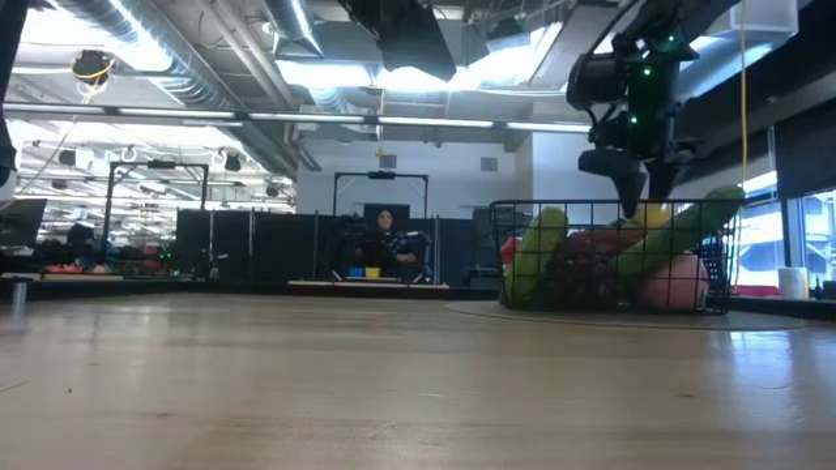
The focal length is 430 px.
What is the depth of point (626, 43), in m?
0.54
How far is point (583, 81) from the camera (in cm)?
58.0
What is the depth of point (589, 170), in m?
0.56
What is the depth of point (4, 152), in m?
0.41
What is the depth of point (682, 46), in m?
0.51
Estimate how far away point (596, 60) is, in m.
0.58
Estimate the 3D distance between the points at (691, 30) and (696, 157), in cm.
16.1
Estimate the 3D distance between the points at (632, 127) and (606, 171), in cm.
8.2
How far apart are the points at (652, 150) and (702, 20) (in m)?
0.16
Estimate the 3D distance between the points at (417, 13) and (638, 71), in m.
0.28
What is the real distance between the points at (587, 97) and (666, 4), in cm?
13.3
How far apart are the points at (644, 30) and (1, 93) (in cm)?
69.6
